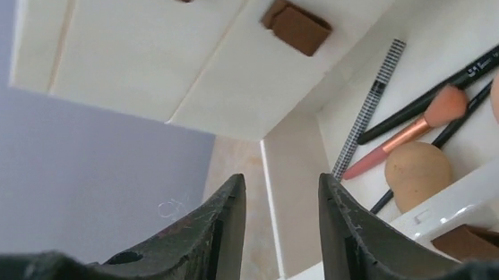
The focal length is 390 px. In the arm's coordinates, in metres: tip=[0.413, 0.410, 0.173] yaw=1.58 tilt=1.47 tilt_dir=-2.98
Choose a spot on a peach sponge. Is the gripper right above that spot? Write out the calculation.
Peach sponge: at (418, 173)
Where the gripper would land: (405, 214)
Gap right in the picture ≈ -0.006 m (measured in the arm's xy plane; from this camera angle, the point appears right of the landing spot)
Gap up in the picture ≈ 0.029 m
Picture right, in the arm's axes = (cos(yaw), sin(yaw)) = (cos(1.58), sin(1.58)) = (-0.009, 1.000)
Picture up, in the arm's axes = (-sin(yaw), cos(yaw)) = (-1.000, -0.009)
Move = gap right × picture right + gap up × picture up = -0.006 × (-0.009, 1.000) + 0.029 × (-1.000, -0.009) = (-0.029, -0.006) m
Target = tip + move = (0.413, 0.410) + (-0.029, -0.006) = (0.384, 0.404) m
Distance to move = √((-0.029)² + (-0.006)²) = 0.030 m
Lined up (within 0.02 m)? 0.030 ≥ 0.02, so no
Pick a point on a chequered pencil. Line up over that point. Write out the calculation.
Chequered pencil: at (372, 107)
Where the gripper would land: (405, 214)
Gap right in the picture ≈ -0.059 m
Gap up in the picture ≈ 0.112 m
Picture right, in the arm's axes = (cos(yaw), sin(yaw)) = (cos(1.58), sin(1.58)) = (-0.009, 1.000)
Picture up, in the arm's axes = (-sin(yaw), cos(yaw)) = (-1.000, -0.009)
Move = gap right × picture right + gap up × picture up = -0.059 × (-0.009, 1.000) + 0.112 × (-1.000, -0.009) = (-0.111, -0.060) m
Target = tip + move = (0.413, 0.410) + (-0.111, -0.060) = (0.302, 0.350) m
Distance to move = √((-0.111)² + (-0.060)²) = 0.126 m
Lined up before moving (within 0.02 m)? 0.126 ≥ 0.02, so no
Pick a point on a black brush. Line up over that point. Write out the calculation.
Black brush: at (487, 55)
Where the gripper would land: (405, 214)
Gap right in the picture ≈ 0.039 m
Gap up in the picture ≈ 0.095 m
Picture right, in the arm's axes = (cos(yaw), sin(yaw)) = (cos(1.58), sin(1.58)) = (-0.009, 1.000)
Picture up, in the arm's axes = (-sin(yaw), cos(yaw)) = (-1.000, -0.009)
Move = gap right × picture right + gap up × picture up = 0.039 × (-0.009, 1.000) + 0.095 × (-1.000, -0.009) = (-0.095, 0.038) m
Target = tip + move = (0.413, 0.410) + (-0.095, 0.038) = (0.318, 0.448) m
Distance to move = √((-0.095)² + 0.038²) = 0.102 m
Lined up before moving (within 0.02 m)? 0.102 ≥ 0.02, so no
